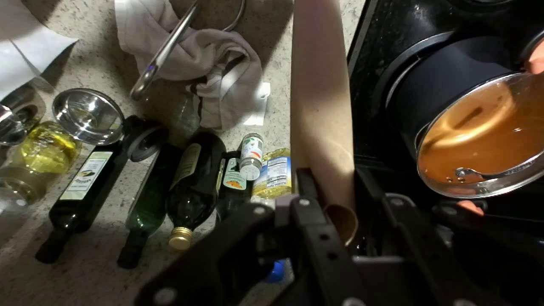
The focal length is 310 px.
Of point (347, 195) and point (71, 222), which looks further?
point (71, 222)

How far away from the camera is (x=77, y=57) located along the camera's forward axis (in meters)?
0.558

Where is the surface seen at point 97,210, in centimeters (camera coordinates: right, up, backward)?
(-32.7, -10.5, -57.7)

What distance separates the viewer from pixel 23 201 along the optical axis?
0.539 metres

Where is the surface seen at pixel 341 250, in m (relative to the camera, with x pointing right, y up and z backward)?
(0.020, -0.028, -0.092)

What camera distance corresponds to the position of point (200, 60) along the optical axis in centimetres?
49.4

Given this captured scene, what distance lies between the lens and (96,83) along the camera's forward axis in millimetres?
591

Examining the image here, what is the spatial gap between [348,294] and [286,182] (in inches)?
21.60

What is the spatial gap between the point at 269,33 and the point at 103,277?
0.490 metres

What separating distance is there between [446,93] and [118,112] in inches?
22.46

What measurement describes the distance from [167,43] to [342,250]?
0.269m

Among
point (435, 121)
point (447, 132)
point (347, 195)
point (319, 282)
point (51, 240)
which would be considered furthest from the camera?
point (447, 132)

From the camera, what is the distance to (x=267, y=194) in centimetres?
63.2

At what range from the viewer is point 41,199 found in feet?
1.861

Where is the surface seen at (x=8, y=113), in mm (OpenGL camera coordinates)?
(-481, 72, -565)

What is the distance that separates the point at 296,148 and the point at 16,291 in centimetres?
54.2

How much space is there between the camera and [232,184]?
618 millimetres

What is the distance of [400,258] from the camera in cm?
9.9

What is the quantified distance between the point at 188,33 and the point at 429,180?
0.453 meters

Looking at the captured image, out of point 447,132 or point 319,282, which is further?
point 447,132

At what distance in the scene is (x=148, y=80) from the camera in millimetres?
255

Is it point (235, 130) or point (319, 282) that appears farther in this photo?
point (235, 130)

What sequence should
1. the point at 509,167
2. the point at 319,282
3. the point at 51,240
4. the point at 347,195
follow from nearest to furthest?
1. the point at 319,282
2. the point at 347,195
3. the point at 509,167
4. the point at 51,240
